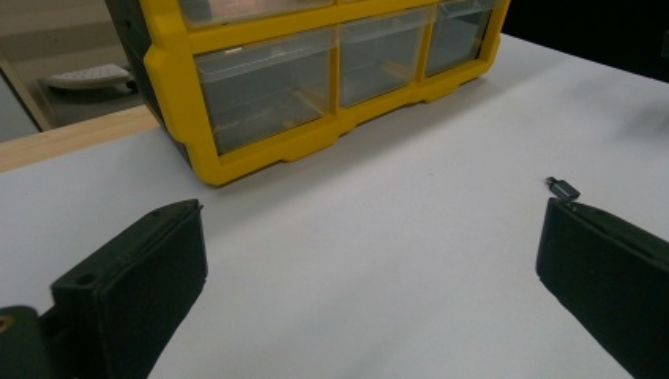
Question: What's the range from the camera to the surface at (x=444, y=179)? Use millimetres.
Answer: 294 millimeters

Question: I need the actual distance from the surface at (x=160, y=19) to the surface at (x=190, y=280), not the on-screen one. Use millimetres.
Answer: 165 millimeters

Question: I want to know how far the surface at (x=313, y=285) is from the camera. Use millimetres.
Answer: 213 millimeters

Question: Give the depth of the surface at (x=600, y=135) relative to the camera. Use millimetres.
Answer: 356 millimeters

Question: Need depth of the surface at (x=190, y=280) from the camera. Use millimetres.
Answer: 81 millimeters

